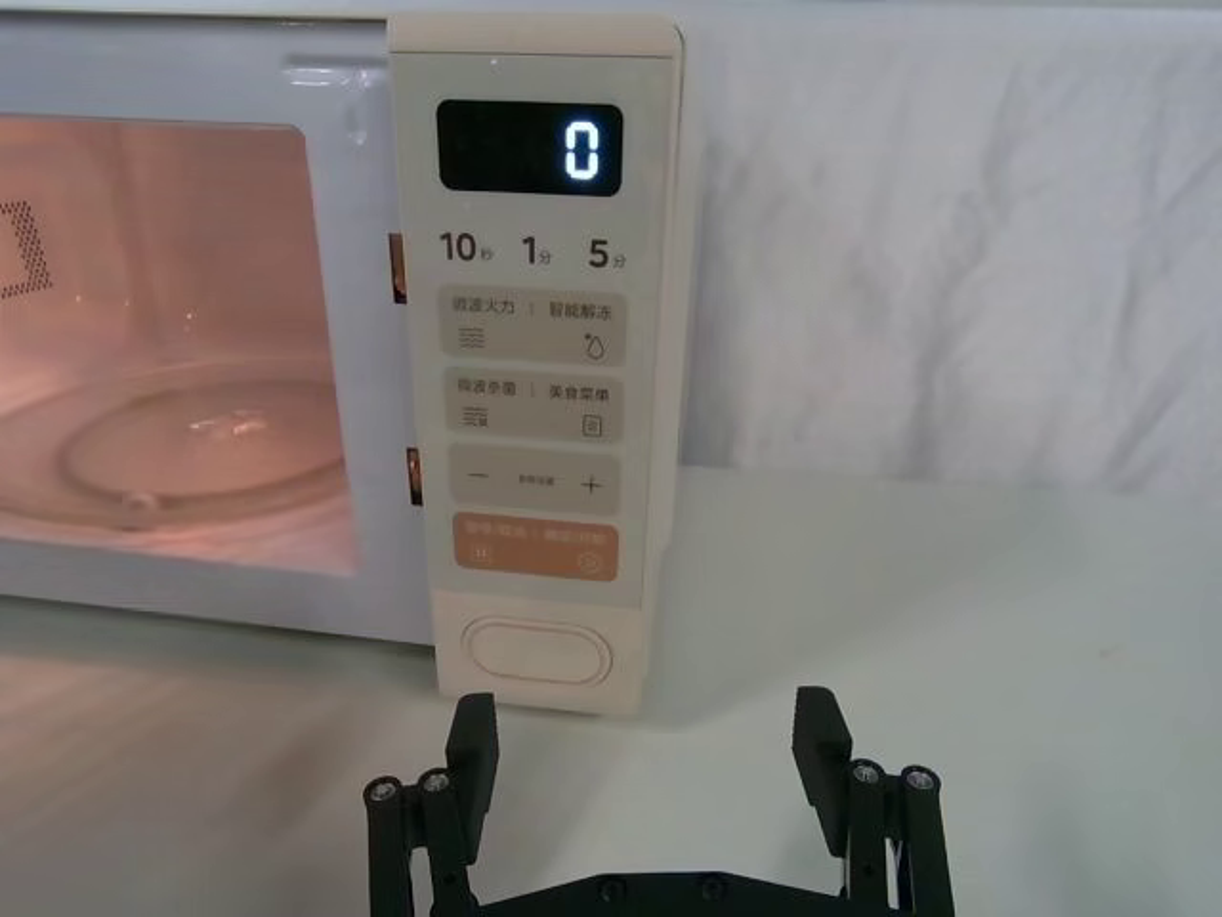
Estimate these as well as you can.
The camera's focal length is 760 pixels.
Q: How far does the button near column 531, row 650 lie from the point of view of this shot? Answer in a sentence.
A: The distance between the camera and the button near column 531, row 650 comes out to 28.3 cm.
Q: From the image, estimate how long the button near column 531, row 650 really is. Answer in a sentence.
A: The physical length of the button near column 531, row 650 comes to roughly 5.8 cm.
